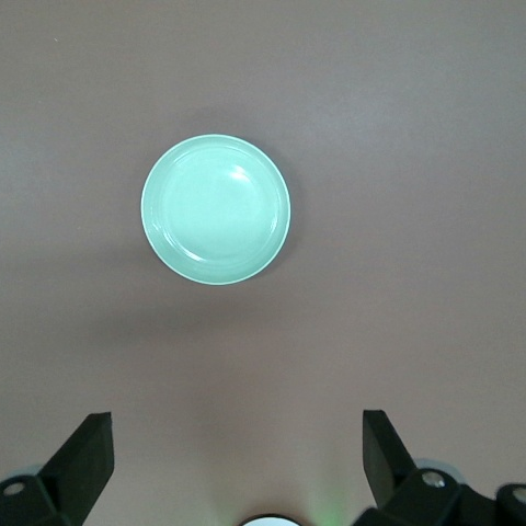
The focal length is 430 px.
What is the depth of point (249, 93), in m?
0.551
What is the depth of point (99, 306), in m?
0.620
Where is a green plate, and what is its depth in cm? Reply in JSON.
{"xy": [215, 197], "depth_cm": 57.6}
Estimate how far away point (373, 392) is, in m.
0.636
